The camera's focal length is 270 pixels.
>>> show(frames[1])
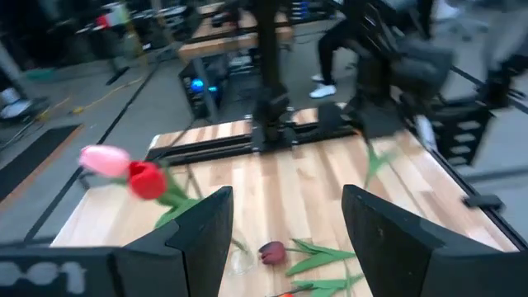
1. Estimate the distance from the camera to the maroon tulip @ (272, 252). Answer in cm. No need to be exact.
~46 centimetres
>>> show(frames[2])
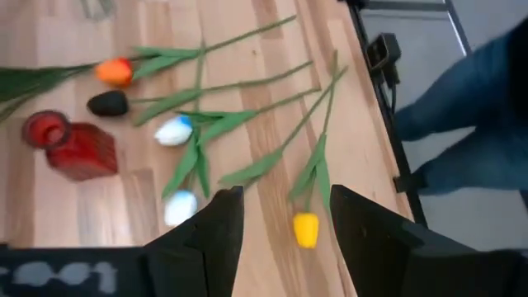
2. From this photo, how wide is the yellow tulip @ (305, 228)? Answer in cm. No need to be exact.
~3 centimetres
